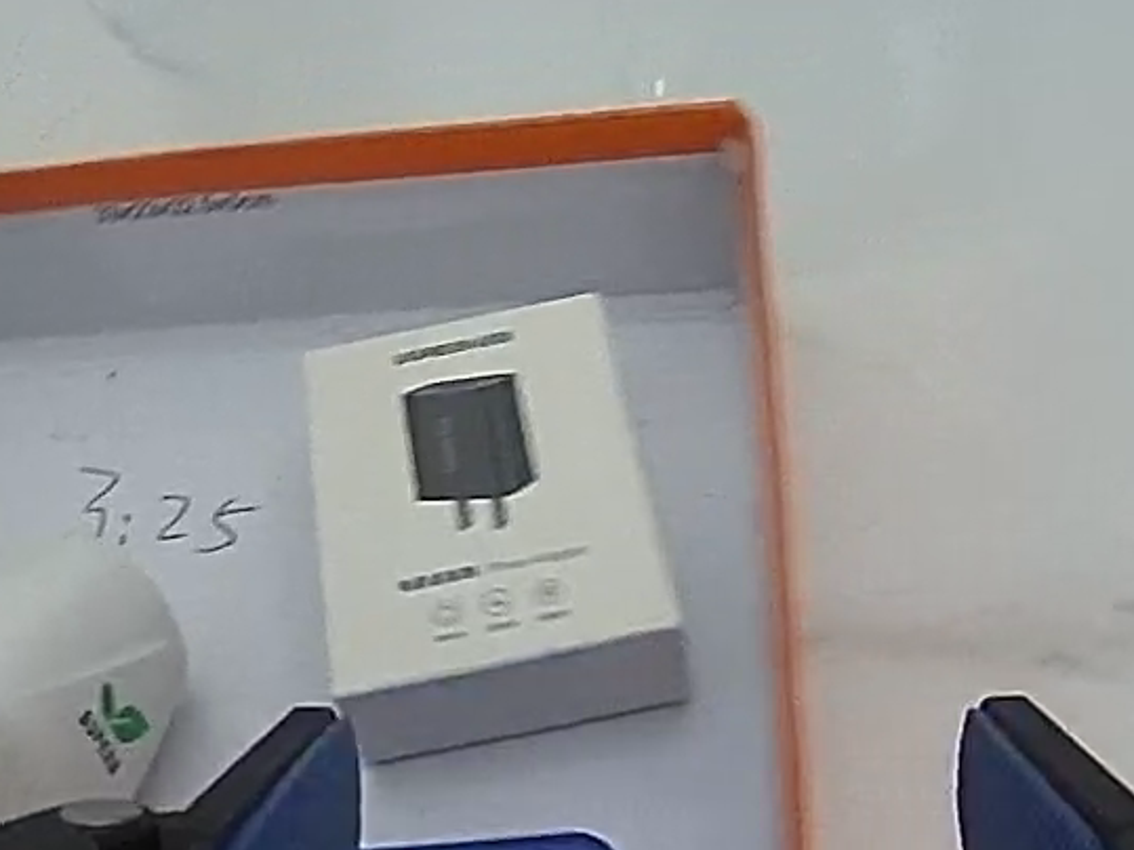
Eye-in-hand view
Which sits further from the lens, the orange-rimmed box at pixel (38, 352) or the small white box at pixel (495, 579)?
The orange-rimmed box, I'd say.

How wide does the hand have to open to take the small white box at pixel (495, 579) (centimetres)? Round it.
I'd estimate 6 cm.

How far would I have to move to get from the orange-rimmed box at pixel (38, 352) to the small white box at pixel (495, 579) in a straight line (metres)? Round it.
Best guess: 0.14 m.

